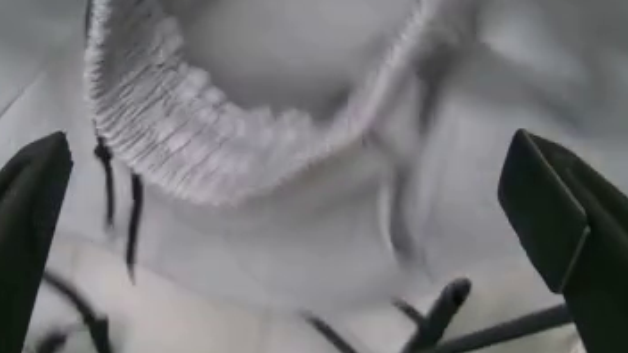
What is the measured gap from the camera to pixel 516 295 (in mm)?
1224

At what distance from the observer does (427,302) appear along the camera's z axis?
1.125 metres

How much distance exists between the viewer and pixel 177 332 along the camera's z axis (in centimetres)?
98.7

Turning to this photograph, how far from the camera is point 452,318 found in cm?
112.9

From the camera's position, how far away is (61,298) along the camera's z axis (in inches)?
37.22

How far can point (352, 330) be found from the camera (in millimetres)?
1076

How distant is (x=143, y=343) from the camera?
0.961m

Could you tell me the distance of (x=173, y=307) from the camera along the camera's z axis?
100.3 cm

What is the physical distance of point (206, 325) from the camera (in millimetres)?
1008
